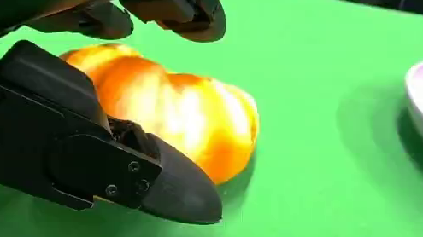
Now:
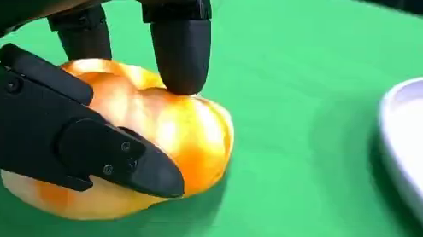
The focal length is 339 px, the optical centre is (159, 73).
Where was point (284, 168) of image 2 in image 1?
[316, 147]
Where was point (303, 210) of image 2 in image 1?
[343, 183]
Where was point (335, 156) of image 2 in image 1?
[365, 135]
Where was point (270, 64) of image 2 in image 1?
[285, 59]
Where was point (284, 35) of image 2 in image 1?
[295, 35]
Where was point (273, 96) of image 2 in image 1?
[294, 86]
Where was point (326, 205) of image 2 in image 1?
[365, 179]
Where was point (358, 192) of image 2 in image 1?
[395, 166]
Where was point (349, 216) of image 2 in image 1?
[391, 188]
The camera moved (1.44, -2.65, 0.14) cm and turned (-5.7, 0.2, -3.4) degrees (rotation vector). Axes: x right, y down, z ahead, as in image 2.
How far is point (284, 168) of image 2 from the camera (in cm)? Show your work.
In image 1: (316, 147)
Lens distortion: small
Corrected for the turn = (316, 147) rotated by (5.7, -0.2, 3.4) degrees = (308, 121)
Shift in y = 121 - 168 = -47 px
Pixels from centre = 121 - 73 = 48 px
Depth = (focal length × move down - pixels from centre × move ahead) / shift = (339 × (-2.65) - 48 × 0.14) / (-47) = (-898.35 - 6.72) / (-47) = -905.07 / (-47) = 19.3 cm
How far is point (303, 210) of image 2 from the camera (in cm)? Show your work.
In image 1: (343, 183)
Lens distortion: small
Corrected for the turn = (343, 183) rotated by (5.7, -0.2, 3.4) degrees = (331, 157)
Shift in y = 157 - 210 = -53 px
Pixels from centre = 157 - 73 = 84 px
Depth = (focal length × move down - pixels from centre × move ahead) / shift = (339 × (-2.65) - 84 × 0.14) / (-53) = (-898.35 - 11.76) / (-53) = -910.11 / (-53) = 17.2 cm
